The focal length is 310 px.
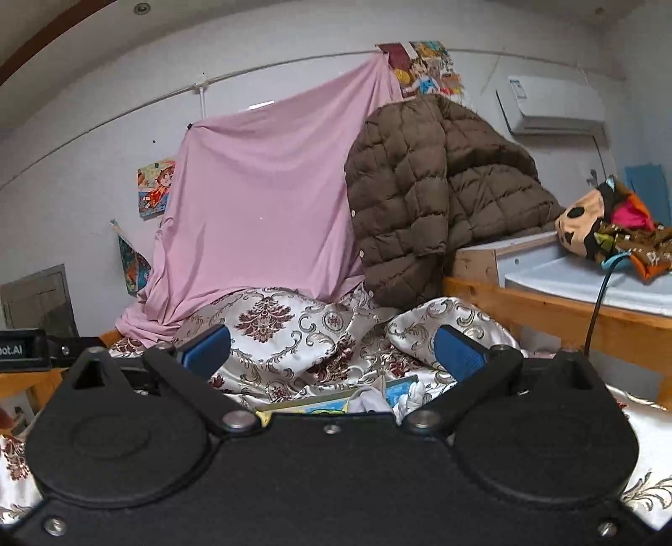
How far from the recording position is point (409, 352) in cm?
85.0

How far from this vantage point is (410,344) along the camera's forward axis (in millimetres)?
840
